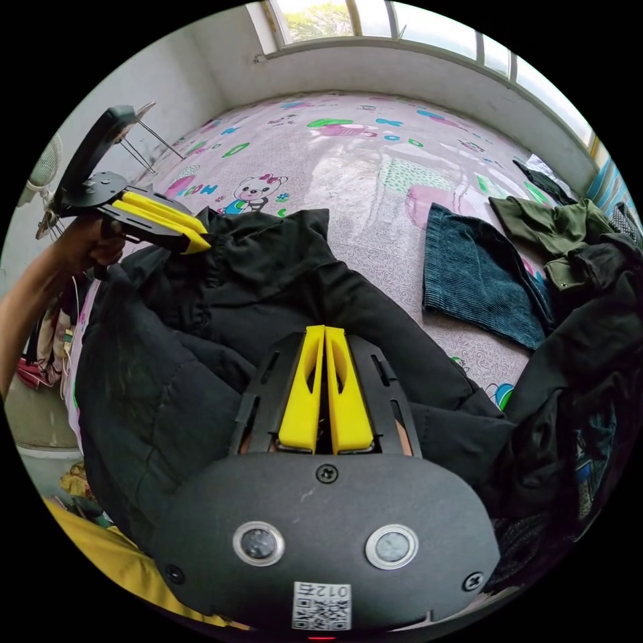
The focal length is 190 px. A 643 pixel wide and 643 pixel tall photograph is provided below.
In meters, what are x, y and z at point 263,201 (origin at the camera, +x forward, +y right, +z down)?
(0.284, -0.100, -0.230)

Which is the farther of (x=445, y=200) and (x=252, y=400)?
(x=445, y=200)

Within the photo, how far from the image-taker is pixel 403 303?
201 mm

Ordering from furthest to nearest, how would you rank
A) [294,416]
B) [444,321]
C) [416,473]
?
[444,321], [294,416], [416,473]

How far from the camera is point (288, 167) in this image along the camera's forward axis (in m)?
0.312

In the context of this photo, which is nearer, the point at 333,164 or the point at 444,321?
the point at 444,321

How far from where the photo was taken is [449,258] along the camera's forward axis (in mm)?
196

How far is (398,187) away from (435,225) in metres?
0.116

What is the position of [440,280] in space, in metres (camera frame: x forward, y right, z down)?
(0.187, 0.140, -0.056)

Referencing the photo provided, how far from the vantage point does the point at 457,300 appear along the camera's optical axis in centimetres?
18.0

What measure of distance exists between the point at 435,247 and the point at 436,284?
59 mm

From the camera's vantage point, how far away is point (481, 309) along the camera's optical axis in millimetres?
172

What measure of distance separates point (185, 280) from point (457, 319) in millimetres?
350

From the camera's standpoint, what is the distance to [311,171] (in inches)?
11.61

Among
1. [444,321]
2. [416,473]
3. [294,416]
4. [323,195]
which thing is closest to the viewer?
[416,473]

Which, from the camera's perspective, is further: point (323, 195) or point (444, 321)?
point (323, 195)

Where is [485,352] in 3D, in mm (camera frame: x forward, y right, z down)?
(170, 198, 28)

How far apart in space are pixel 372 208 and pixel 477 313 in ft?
0.684

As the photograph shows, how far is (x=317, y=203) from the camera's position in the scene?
0.861 feet

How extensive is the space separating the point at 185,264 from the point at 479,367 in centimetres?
39.6

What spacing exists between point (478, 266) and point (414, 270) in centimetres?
9.8

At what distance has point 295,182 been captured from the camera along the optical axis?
28.8 cm

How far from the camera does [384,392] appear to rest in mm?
74
